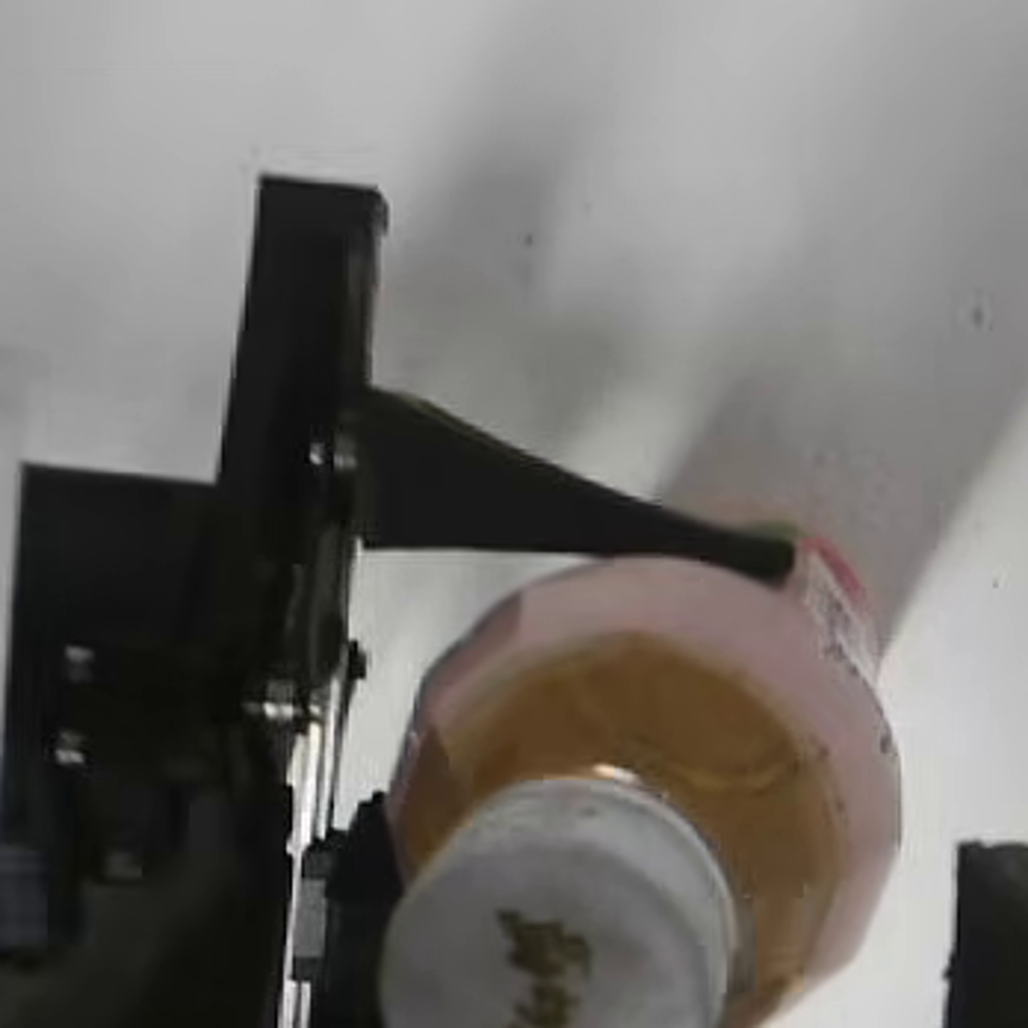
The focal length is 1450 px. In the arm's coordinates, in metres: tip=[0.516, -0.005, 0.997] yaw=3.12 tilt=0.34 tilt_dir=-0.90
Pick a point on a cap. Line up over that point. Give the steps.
Cap: pixel (550, 958)
Where the gripper would land: (608, 958)
Offset right in the image ≈ -0.005 m
Offset up in the image ≈ 0.000 m
Image right, in the arm's axes = (cos(yaw), sin(yaw)) = (cos(3.12), sin(3.12)) = (-1.000, 0.022)
Image up, in the arm's axes = (-sin(yaw), cos(yaw)) = (-0.022, -1.000)
Move = offset right * image right + offset up * image up = -0.005 * (-1.000, 0.022) + 0.000 * (-0.022, -1.000) = (0.005, 0.000) m
New position = tip + move = (0.516, -0.005) + (0.005, 0.000) = (0.521, -0.005) m
Length of the move = sqrt(0.005^2 + 0.000^2) = 0.005 m
Already lined up (within 0.02 m)? 0.005 < 0.02, so yes
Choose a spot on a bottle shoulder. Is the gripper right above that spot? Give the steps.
Bottle shoulder: pixel (807, 754)
Where the gripper would land: (608, 958)
Offset right in the image ≈ 0.013 m
Offset up in the image ≈ 0.007 m
Image right, in the arm's axes = (cos(yaw), sin(yaw)) = (cos(3.12), sin(3.12)) = (-1.000, 0.022)
Image up, in the arm's axes = (-sin(yaw), cos(yaw)) = (-0.022, -1.000)
Move = offset right * image right + offset up * image up = 0.013 * (-1.000, 0.022) + 0.007 * (-0.022, -1.000) = (-0.013, -0.007) m
New position = tip + move = (0.516, -0.005) + (-0.013, -0.007) = (0.503, -0.012) m
Length of the move = sqrt((-0.013)^2 + (-0.007)^2) = 0.015 m
Lined up (within 0.02 m)? 0.015 < 0.02, so yes
